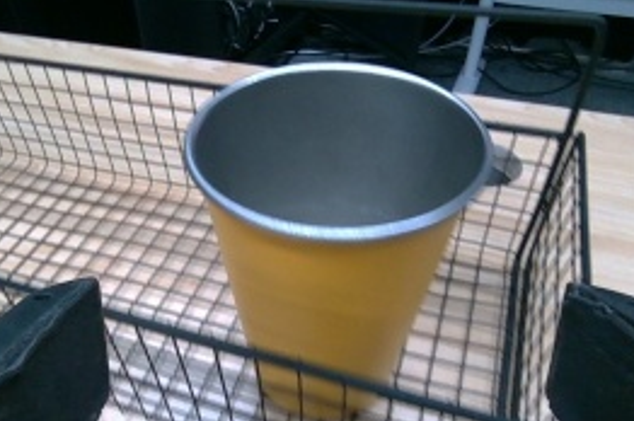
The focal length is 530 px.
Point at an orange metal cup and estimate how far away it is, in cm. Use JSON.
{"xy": [332, 240], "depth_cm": 12.2}
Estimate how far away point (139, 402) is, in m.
0.221
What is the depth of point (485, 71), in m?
1.709
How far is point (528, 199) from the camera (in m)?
0.301
